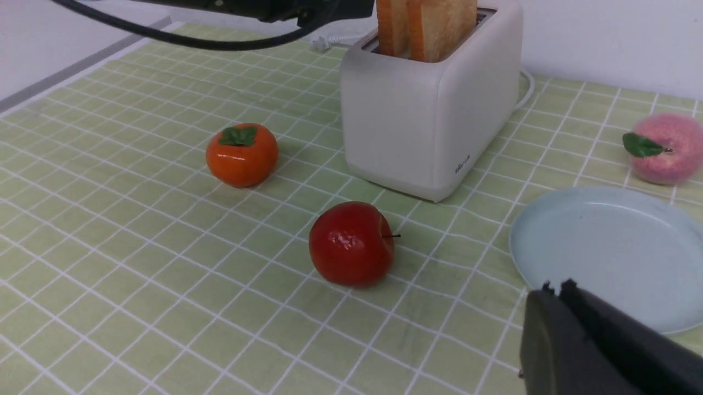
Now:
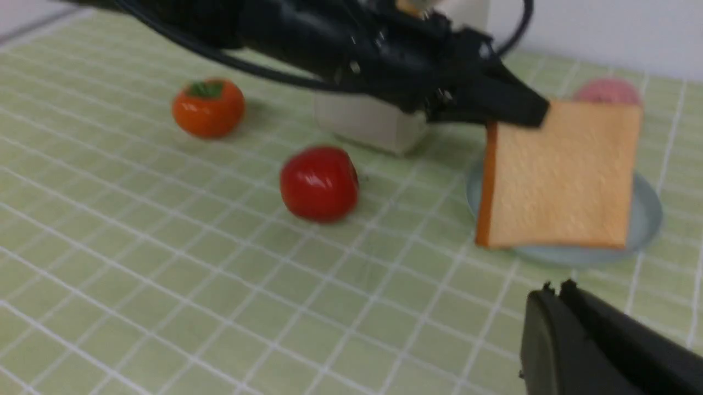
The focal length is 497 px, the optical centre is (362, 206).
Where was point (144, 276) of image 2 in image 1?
[182, 342]
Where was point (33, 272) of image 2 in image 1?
[73, 338]
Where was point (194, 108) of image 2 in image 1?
[228, 157]
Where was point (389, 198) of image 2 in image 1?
[429, 253]
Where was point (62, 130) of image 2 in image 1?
[101, 180]
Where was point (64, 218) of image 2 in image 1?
[103, 277]
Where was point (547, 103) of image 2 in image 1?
moved
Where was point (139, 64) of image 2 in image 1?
[175, 107]
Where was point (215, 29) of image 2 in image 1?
moved
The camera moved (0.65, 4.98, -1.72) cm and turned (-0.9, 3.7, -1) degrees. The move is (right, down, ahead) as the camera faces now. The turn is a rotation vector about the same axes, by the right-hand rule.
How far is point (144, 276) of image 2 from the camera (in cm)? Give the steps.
Same point in image 1: (182, 342)
Lens distortion: small
Without the rotation = (182, 342) rotated by (0.9, -3.7, 1) degrees = (143, 334)
Parallax in y = 334 − 276 = 58 px
Pixels from centre = 334 − 206 = 128 px
Depth = (focal length × move down − pixels from centre × move ahead) / parallax = (497 × 4.98 − 128 × (-1.72)) / 58 = (2475.06 − (-220.16)) / 58 = 2695.22 / 58 = 46.5 cm
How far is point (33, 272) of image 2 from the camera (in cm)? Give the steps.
Same point in image 1: (73, 338)
Lens distortion: small
Without the rotation = (73, 338) rotated by (0.9, -3.7, 1) degrees = (27, 329)
Parallax in y = 329 − 272 = 57 px
Pixels from centre = 329 − 206 = 123 px
Depth = (focal length × move down − pixels from centre × move ahead) / parallax = (497 × 4.98 − 123 × (-1.72)) / 57 = (2475.06 − (-211.56)) / 57 = 2686.62 / 57 = 47.1 cm
